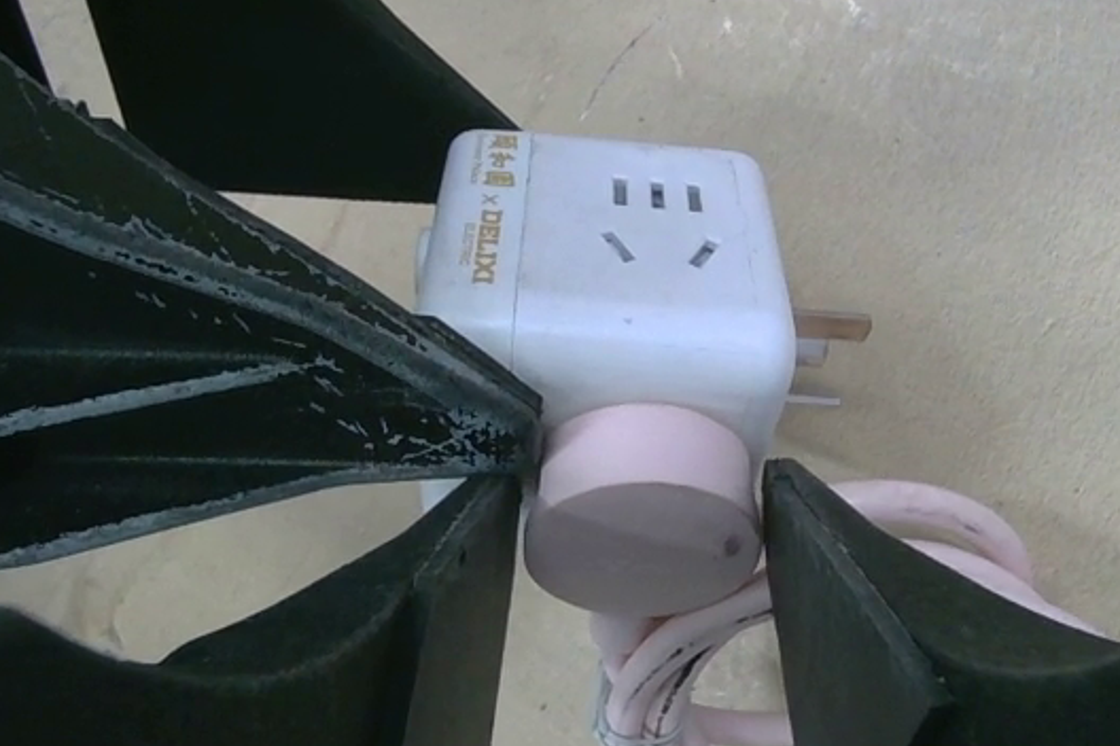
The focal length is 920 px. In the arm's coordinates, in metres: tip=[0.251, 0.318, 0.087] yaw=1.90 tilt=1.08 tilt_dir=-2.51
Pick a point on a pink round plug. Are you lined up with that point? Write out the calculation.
Pink round plug: pixel (645, 524)
Where the gripper would land, going straight down: (641, 478)
Offset right in the picture ≈ 0.006 m
Offset up in the picture ≈ -0.006 m
Picture right, in the arm's axes = (cos(yaw), sin(yaw)) = (cos(1.90), sin(1.90)) = (-0.323, 0.946)
Picture up, in the arm's axes = (-sin(yaw), cos(yaw)) = (-0.946, -0.323)
Move = offset right × picture right + offset up × picture up = 0.006 × (-0.323, 0.946) + (-0.006) × (-0.946, -0.323) = (0.004, 0.008) m
Target = tip + move = (0.251, 0.318) + (0.004, 0.008) = (0.255, 0.326) m
Distance to move = √(0.004² + 0.008²) = 0.009 m
Lined up (within 0.02 m)? 0.009 < 0.02, so yes
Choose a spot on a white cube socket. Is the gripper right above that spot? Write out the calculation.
White cube socket: pixel (601, 272)
Where the gripper would land, going straight down: (641, 478)
Offset right in the picture ≈ 0.000 m
Offset up in the picture ≈ 0.032 m
Picture right, in the arm's axes = (cos(yaw), sin(yaw)) = (cos(1.90), sin(1.90)) = (-0.323, 0.946)
Picture up, in the arm's axes = (-sin(yaw), cos(yaw)) = (-0.946, -0.323)
Move = offset right × picture right + offset up × picture up = 0.000 × (-0.323, 0.946) + 0.032 × (-0.946, -0.323) = (-0.030, -0.010) m
Target = tip + move = (0.251, 0.318) + (-0.030, -0.010) = (0.221, 0.308) m
Distance to move = √((-0.030)² + (-0.010)²) = 0.032 m
Lined up (within 0.02 m)? 0.032 ≥ 0.02, so no
